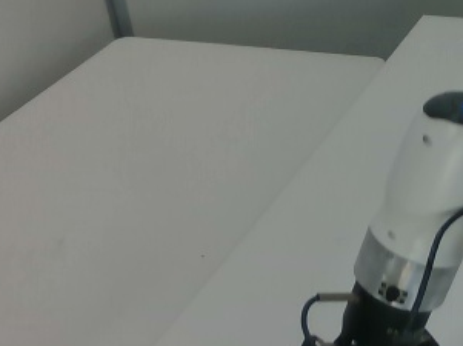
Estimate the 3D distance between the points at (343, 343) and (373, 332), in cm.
3.6
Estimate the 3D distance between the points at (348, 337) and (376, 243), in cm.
10.1
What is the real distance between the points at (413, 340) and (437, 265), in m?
0.090
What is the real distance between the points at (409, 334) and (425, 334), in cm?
8.2
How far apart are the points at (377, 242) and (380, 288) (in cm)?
4.0
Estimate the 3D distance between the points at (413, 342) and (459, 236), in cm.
11.8
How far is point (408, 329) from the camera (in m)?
0.827
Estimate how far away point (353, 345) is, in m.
0.847
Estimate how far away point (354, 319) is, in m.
0.835
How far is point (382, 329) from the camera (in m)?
0.823
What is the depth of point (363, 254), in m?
0.810
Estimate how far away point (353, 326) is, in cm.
83.8
